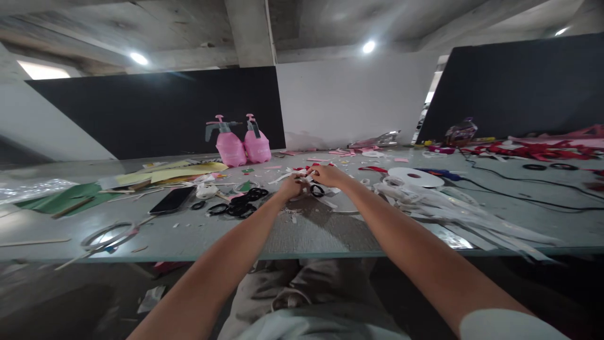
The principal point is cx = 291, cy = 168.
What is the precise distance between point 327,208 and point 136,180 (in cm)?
82.2

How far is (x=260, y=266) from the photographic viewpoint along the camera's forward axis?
1.363 feet

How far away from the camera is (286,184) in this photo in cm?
41.0

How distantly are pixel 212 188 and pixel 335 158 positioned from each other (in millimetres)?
602

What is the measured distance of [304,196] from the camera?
1.450ft

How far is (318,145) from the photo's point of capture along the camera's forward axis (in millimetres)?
970

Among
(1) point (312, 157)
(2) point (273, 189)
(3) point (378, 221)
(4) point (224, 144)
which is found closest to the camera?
(3) point (378, 221)

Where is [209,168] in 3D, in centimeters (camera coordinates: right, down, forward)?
(-41.8, -0.2, 76.0)

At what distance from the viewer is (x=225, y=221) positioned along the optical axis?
0.373 m

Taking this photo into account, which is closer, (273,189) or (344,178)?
(344,178)

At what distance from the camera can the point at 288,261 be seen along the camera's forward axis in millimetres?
452

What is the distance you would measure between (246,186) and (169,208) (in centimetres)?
22.9

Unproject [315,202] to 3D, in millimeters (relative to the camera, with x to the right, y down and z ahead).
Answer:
(67, 127, 419)

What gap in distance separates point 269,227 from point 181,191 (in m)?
0.421

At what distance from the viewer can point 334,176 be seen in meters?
0.375

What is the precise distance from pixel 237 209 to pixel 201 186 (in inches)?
9.68

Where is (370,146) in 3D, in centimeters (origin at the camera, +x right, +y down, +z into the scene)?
(50.6, -19.4, 95.8)

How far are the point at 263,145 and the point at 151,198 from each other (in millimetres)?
505

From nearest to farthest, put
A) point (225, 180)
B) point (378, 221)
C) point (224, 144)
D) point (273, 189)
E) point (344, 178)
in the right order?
point (378, 221), point (344, 178), point (273, 189), point (225, 180), point (224, 144)

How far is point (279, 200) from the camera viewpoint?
35.9 cm

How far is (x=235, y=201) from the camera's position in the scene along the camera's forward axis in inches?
16.42

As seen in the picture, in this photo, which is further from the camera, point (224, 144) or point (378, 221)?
point (224, 144)

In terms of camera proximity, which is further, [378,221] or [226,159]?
[226,159]
